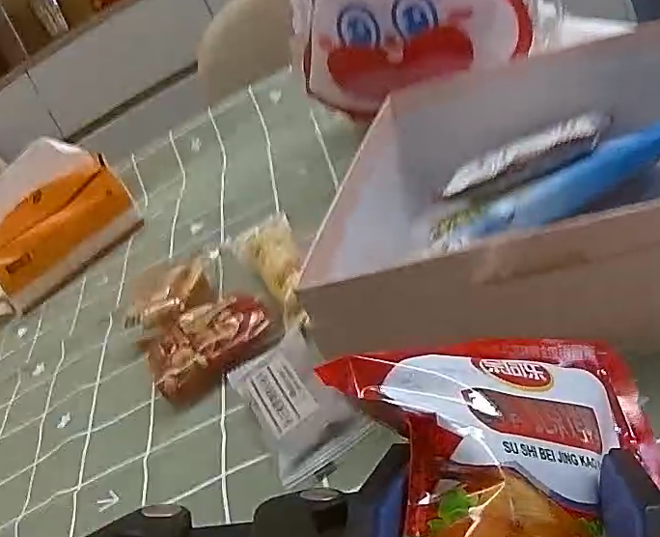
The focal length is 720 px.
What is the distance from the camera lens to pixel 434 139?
0.437m

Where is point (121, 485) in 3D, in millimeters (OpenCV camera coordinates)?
(-116, 112, 363)

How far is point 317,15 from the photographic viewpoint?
55.5 cm

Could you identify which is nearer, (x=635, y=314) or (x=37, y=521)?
(x=635, y=314)

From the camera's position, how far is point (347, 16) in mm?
534

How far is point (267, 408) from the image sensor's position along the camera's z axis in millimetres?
336

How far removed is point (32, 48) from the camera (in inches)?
62.97

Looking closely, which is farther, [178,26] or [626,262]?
[178,26]

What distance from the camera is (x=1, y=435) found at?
1.593 ft

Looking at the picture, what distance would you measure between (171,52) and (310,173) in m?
1.005

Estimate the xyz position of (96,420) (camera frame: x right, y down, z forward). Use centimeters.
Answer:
(-15.0, 9.1, 43.0)

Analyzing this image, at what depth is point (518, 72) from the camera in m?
0.405

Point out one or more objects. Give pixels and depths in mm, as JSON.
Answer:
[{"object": "dark packet", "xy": [527, 151], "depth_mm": 344}, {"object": "snack packet", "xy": [519, 509], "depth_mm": 125}, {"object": "blue packet", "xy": [595, 177], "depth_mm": 314}]

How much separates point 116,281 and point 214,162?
0.184 meters

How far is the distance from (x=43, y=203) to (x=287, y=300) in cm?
37.7

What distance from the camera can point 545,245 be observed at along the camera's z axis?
249mm

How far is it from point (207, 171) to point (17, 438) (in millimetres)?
340

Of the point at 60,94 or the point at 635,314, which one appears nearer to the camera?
the point at 635,314
